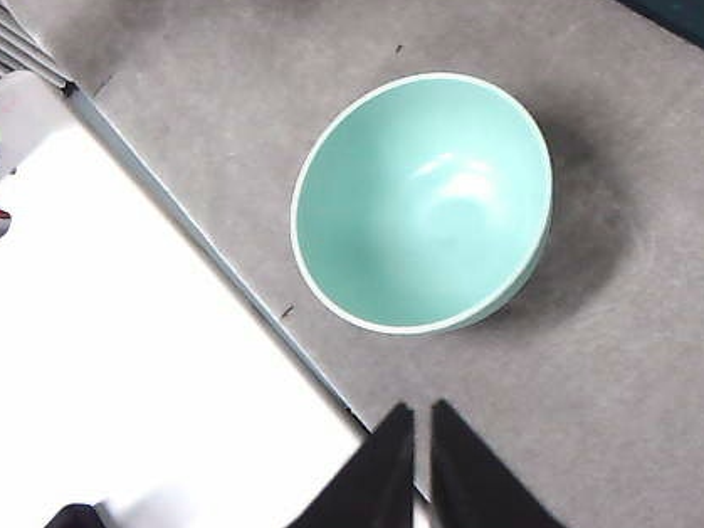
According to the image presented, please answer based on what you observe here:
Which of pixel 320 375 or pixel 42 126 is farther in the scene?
pixel 42 126

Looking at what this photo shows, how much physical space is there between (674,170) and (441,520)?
10.78 inches

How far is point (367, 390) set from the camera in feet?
1.20

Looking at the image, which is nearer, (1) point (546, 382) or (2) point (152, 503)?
(1) point (546, 382)

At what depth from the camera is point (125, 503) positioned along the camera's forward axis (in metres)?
0.40

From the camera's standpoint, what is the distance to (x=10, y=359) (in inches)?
18.36

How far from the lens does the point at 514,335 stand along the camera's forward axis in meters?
0.34

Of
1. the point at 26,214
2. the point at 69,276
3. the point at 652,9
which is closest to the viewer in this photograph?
the point at 652,9

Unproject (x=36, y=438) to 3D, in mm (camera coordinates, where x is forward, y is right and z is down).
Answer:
(440, -173, 96)

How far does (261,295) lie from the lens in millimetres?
408

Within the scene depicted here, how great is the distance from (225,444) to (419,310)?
0.12m

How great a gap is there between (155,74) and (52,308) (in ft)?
0.52

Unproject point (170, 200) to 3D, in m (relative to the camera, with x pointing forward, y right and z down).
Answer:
(0.461, -0.107, -0.038)

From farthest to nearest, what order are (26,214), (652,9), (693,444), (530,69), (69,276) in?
(26,214), (69,276), (530,69), (652,9), (693,444)

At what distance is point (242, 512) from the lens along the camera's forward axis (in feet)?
1.22

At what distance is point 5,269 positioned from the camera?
1.610ft

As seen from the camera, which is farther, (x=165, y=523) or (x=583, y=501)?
(x=165, y=523)

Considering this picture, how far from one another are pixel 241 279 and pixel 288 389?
0.07 metres

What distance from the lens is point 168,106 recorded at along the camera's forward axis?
1.569 feet

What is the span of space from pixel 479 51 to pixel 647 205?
0.412ft

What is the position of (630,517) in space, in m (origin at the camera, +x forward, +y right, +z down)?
(0.299, 0.112, 0.101)

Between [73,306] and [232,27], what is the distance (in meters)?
0.19

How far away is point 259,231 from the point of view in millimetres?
421
